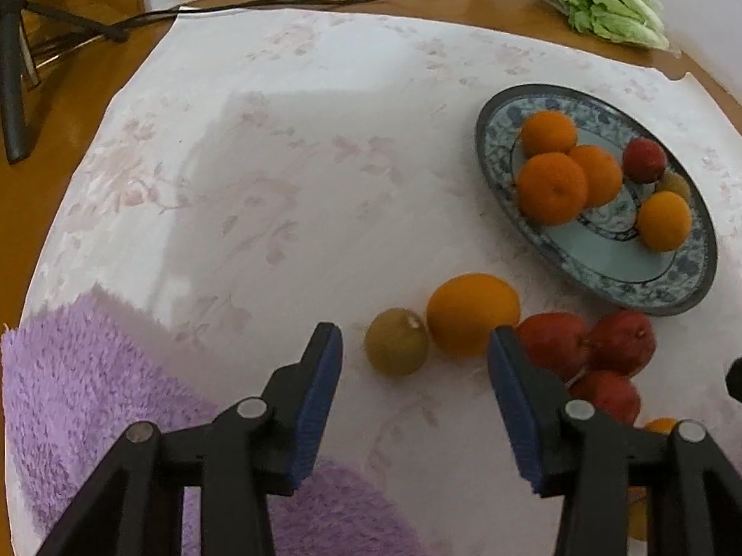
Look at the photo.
how wide is the kiwi at (395,341), more than 40 mm? Write 1 for yes and 0 for no.
0
From the camera's point of view, which is nearer: the kiwi at (395,341) or the blue patterned plate at (610,296)?
The kiwi.
Which one is closer to the lens, the red apple at (645,159) or the purple towel at (110,403), in this image?
The purple towel.
